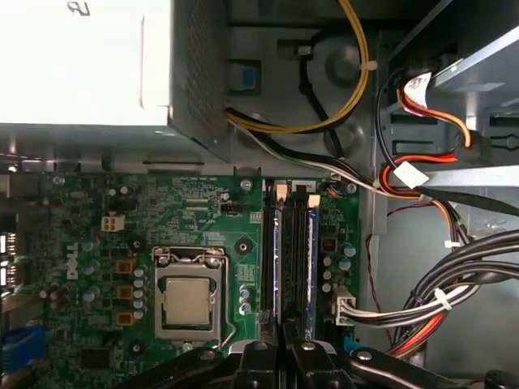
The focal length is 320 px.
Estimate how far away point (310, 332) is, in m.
0.20
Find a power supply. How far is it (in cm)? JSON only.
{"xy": [97, 65], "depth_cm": 8.1}
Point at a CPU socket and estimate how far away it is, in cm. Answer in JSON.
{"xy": [187, 301], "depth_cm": 22.0}
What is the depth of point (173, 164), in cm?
22.7
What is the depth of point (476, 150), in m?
0.15
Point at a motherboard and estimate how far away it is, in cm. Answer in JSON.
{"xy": [162, 235], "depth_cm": 22.5}
